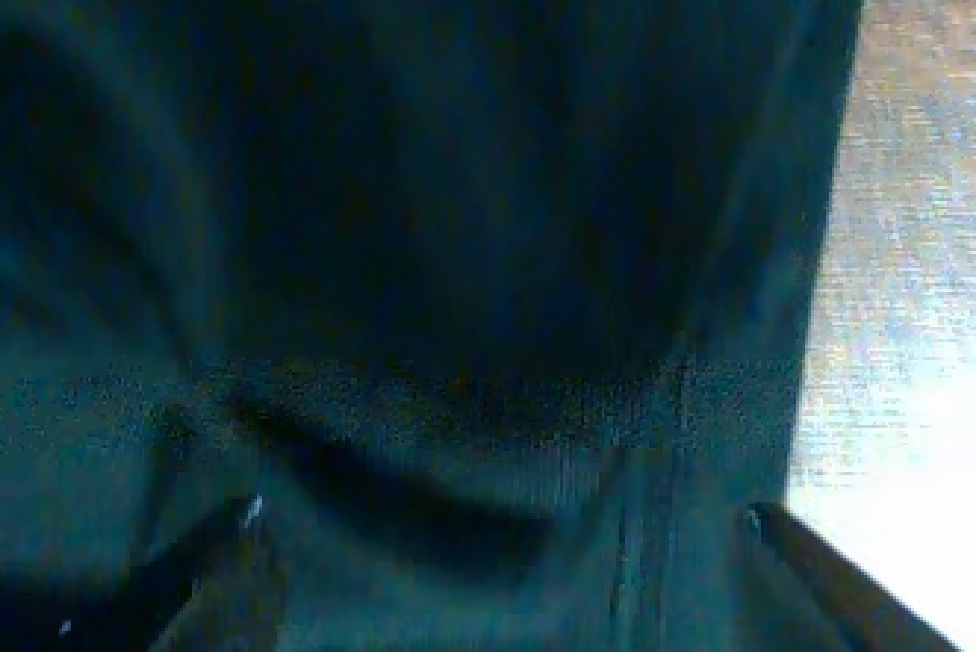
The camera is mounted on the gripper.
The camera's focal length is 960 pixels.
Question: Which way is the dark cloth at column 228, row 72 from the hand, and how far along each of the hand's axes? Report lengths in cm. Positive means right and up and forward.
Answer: (-3.8, 3.2, 5.6)

